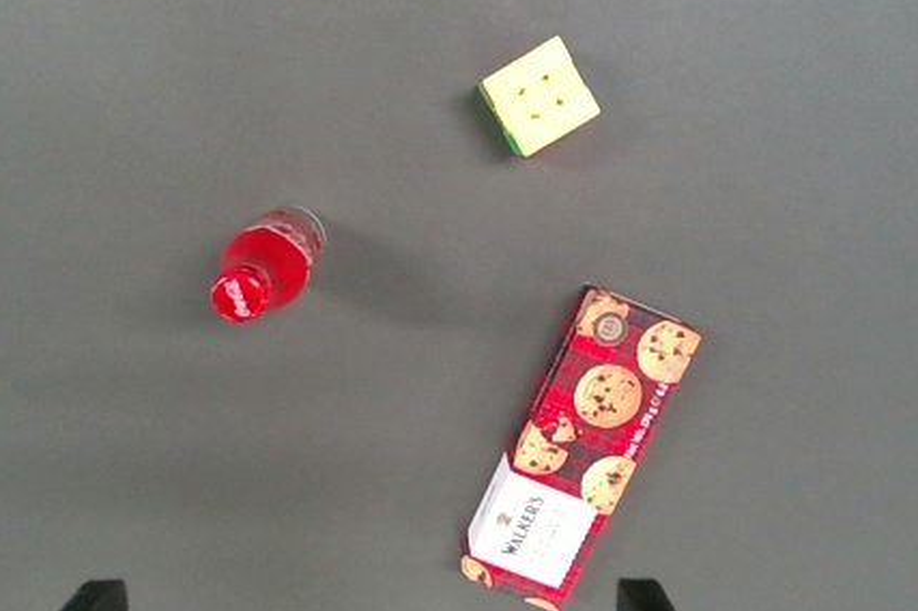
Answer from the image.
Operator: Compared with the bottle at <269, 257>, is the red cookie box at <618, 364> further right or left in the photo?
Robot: right
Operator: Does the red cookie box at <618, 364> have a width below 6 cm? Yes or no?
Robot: No
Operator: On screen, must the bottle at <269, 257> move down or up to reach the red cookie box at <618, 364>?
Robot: down
